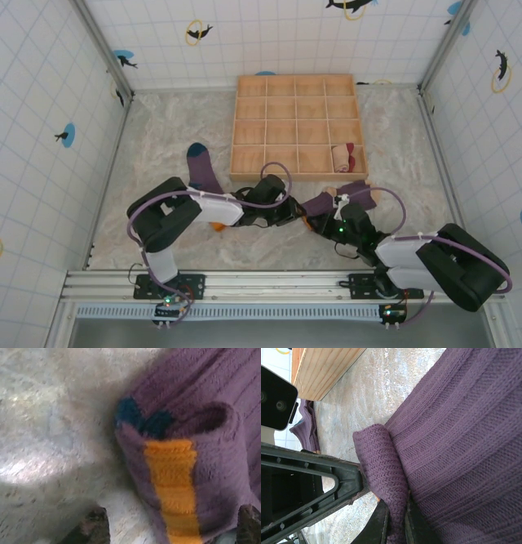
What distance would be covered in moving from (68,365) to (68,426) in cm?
1.5

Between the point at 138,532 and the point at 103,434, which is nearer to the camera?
the point at 103,434

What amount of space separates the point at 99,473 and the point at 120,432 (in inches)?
0.59

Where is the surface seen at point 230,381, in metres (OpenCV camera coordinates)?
(0.035, -0.022, 0.111)

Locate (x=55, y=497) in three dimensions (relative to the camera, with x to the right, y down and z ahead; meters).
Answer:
(-0.019, 0.013, 0.088)

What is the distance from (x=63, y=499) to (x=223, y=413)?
0.163ft

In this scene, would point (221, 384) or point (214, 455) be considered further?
point (221, 384)

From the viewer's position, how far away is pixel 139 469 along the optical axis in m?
0.093

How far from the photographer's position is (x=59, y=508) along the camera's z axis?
0.294 feet

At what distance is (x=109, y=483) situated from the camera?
3.89 inches

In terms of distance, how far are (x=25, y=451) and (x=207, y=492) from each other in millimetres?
49

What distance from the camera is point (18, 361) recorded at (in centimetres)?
7.0

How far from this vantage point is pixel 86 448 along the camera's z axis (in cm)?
8.9

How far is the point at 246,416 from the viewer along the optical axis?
0.404 ft

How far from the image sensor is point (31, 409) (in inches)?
2.98

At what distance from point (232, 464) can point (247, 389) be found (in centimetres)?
3.9

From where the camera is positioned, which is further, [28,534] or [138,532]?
[138,532]

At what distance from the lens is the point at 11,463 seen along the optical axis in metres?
0.077

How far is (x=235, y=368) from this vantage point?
111mm

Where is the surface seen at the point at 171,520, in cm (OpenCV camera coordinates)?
(1.3, 2.2, 10.3)
